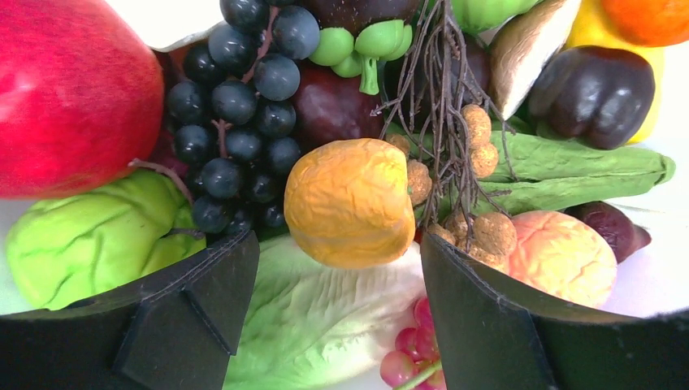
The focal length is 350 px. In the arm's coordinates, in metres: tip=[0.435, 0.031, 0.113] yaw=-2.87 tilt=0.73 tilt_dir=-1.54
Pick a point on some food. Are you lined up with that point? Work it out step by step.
Food: pixel (349, 199)
Spot straight below the gripper: (338, 238)
Gap right in the image ≈ 0.004 m
Gap up in the image ≈ 0.018 m
Image right, in the arm's axes = (cos(yaw), sin(yaw)) = (cos(-2.87), sin(-2.87)) = (-0.963, -0.268)
Image up, in the arm's axes = (-sin(yaw), cos(yaw)) = (0.268, -0.963)
Move = gap right × image right + gap up × image up = 0.004 × (-0.963, -0.268) + 0.018 × (0.268, -0.963) = (0.001, -0.018) m
New position = tip + move = (0.435, 0.031) + (0.001, -0.018) = (0.436, 0.013) m
Distance to move = √(0.001² + (-0.018)²) = 0.018 m
Lined up (within 0.02 m)? 0.018 < 0.02, so yes
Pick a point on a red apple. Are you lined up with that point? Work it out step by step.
Red apple: pixel (69, 89)
Spot straight below the gripper: (338, 238)
Gap right in the image ≈ -0.080 m
Gap up in the image ≈ 0.056 m
Image right, in the arm's axes = (cos(yaw), sin(yaw)) = (cos(-2.87), sin(-2.87)) = (-0.963, -0.268)
Image up, in the arm's axes = (-sin(yaw), cos(yaw)) = (0.268, -0.963)
Move = gap right × image right + gap up × image up = -0.080 × (-0.963, -0.268) + 0.056 × (0.268, -0.963) = (0.092, -0.032) m
New position = tip + move = (0.435, 0.031) + (0.092, -0.032) = (0.527, -0.001) m
Distance to move = √(0.092² + (-0.032)²) = 0.097 m
Lined up (within 0.02 m)? 0.097 ≥ 0.02, so no
